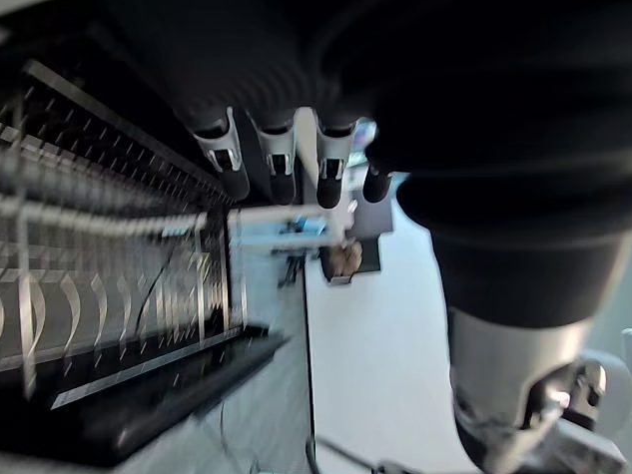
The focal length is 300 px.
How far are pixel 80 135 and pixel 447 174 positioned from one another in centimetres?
40.0

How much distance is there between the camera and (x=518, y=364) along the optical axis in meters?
0.129

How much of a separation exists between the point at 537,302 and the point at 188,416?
0.324 meters

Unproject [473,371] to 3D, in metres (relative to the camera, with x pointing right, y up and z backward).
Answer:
(0.078, -0.066, -0.145)

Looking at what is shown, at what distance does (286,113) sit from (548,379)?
0.515 feet

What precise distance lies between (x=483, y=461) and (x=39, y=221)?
418 millimetres

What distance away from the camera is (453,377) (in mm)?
161

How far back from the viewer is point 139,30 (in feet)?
0.201

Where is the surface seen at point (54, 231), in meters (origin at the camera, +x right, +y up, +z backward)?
(-0.268, 0.006, -0.319)

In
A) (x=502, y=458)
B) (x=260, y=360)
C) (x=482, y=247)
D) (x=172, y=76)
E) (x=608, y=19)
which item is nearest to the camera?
(x=608, y=19)

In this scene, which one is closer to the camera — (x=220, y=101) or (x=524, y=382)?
(x=220, y=101)

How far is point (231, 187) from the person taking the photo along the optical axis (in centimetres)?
16.5

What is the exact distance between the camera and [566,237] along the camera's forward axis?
8.3 centimetres

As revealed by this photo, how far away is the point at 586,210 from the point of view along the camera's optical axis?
0.258 feet

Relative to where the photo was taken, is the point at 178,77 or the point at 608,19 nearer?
the point at 608,19

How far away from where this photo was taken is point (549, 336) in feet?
0.378

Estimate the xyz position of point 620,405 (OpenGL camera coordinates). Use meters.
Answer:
(0.275, -0.152, -0.257)

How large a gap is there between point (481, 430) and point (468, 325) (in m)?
0.075

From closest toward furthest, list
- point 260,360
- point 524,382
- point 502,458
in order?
point 524,382 → point 502,458 → point 260,360

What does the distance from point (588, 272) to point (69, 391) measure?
404mm

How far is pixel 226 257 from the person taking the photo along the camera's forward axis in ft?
2.213

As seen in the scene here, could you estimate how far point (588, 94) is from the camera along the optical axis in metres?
0.062

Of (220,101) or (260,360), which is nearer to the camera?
(220,101)
